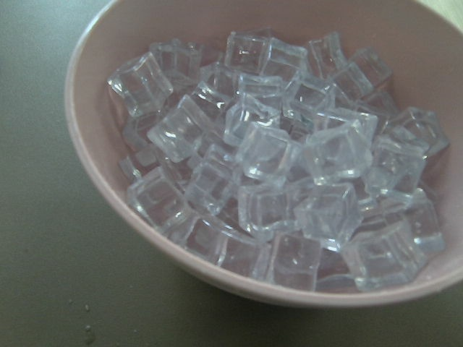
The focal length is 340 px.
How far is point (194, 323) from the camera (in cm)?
18.2
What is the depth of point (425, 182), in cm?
18.6
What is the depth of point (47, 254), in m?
0.196
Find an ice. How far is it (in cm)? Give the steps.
Pixel: (140, 82)
Edge pixels: (125, 62), (158, 110)
Span in pixels = √((158 - 125)² + (110 - 62)²) = 58 px
Real span ≈ 3.0 cm
Depth = focal length · real span / span in pixels = 340 · 3.0 / 58 = 17.6 cm
